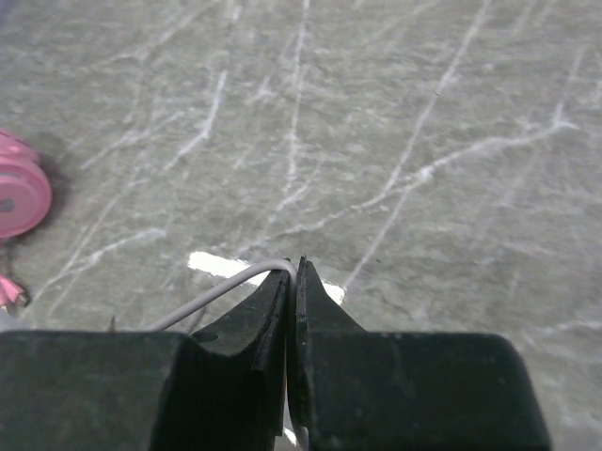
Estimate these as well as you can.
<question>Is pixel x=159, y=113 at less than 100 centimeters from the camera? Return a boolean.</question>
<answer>True</answer>
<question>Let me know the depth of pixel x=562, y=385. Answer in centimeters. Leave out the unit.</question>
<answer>29.3</answer>
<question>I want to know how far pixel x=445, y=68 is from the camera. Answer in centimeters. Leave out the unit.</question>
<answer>41.1</answer>
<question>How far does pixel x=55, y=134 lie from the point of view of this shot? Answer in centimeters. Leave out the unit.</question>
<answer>51.4</answer>
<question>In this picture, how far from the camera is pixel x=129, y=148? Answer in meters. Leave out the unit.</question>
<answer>0.475</answer>
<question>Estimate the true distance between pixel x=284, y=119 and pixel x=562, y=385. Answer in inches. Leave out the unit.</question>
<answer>14.6</answer>
